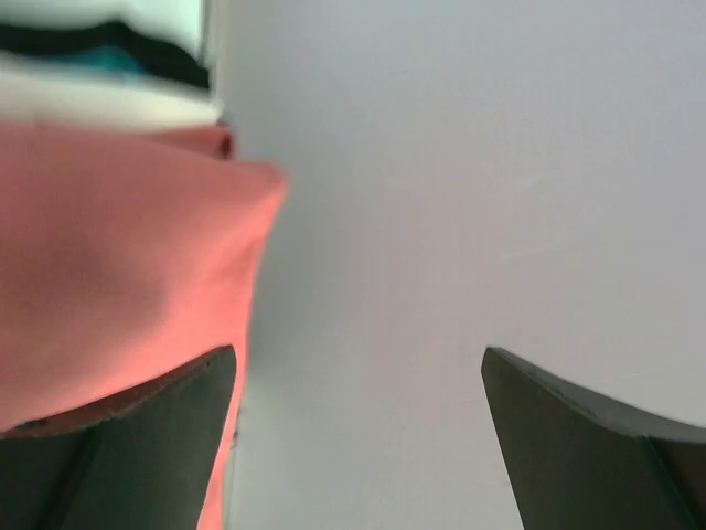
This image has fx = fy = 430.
| closer to viewer the spot at pixel (596, 200) vs the spot at pixel (330, 369) | the spot at pixel (596, 200) |
| closer to viewer the spot at pixel (180, 448) vs the spot at pixel (662, 87) | the spot at pixel (180, 448) |
| closer to viewer the spot at pixel (564, 62) vs the spot at pixel (398, 189) | the spot at pixel (564, 62) |
| the spot at pixel (387, 393) depth value | 0.333 m |
| Euclidean the spot at pixel (564, 62)–the spot at pixel (330, 369) | 0.271 m |
| d(the spot at pixel (596, 200), the spot at pixel (662, 87)) | 0.055 m |
| direct distance the spot at pixel (180, 448)–the spot at pixel (398, 189) | 0.206 m |
